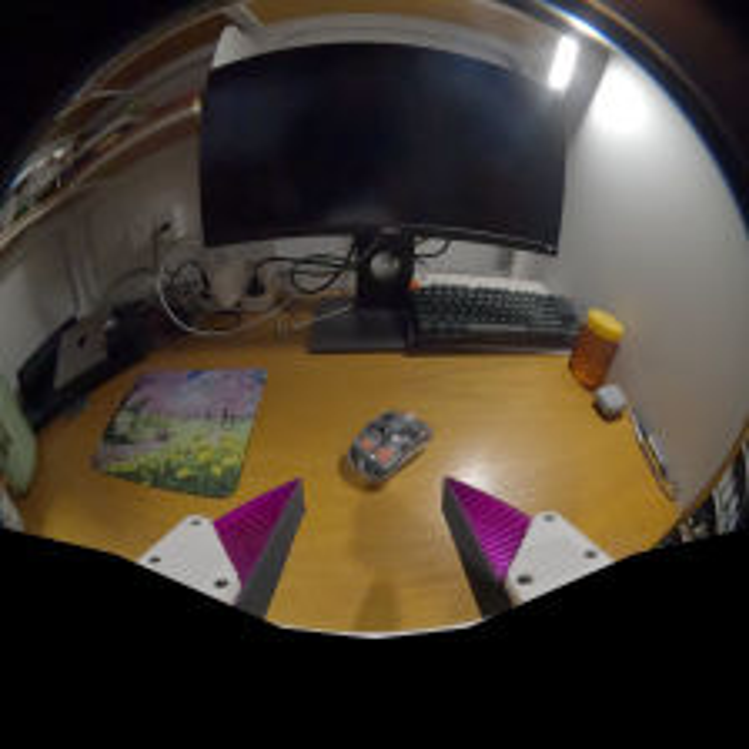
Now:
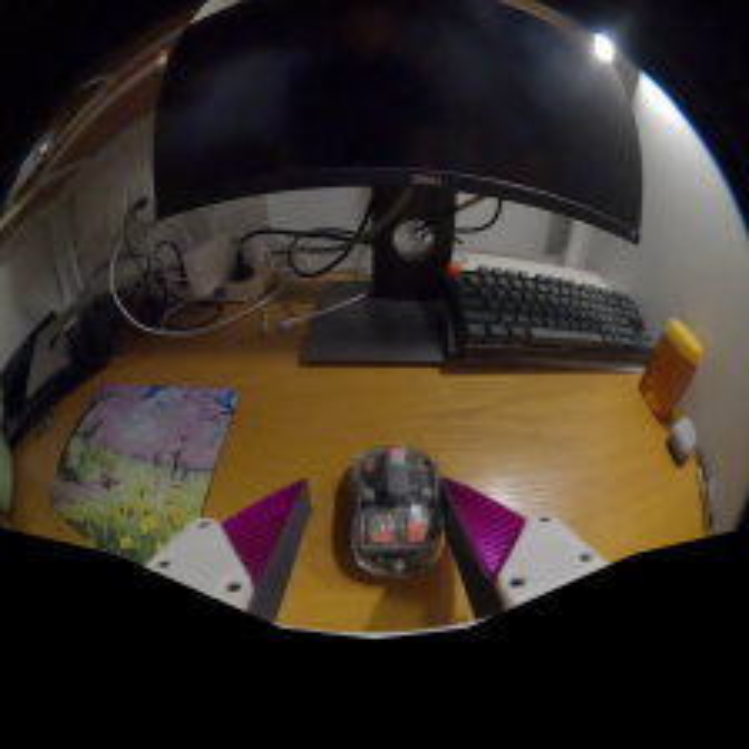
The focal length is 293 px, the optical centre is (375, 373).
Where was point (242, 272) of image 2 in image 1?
[255, 289]
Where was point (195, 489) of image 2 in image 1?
[242, 430]
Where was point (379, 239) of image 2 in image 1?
[361, 266]
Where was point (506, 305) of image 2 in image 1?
[449, 309]
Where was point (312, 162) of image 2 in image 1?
[319, 218]
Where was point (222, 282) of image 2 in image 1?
[240, 296]
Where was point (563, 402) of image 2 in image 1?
[493, 373]
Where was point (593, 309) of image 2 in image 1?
[523, 308]
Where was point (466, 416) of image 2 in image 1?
[420, 381]
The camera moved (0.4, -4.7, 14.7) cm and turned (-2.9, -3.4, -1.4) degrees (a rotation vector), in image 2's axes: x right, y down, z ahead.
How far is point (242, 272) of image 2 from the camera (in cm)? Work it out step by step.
Same point in image 1: (255, 289)
Lens distortion: too large to triangulate
Depth ≈ 41.9 cm
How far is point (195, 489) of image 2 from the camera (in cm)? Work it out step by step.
Same point in image 1: (242, 430)
Lens distortion: too large to triangulate
Depth ≈ 19.0 cm
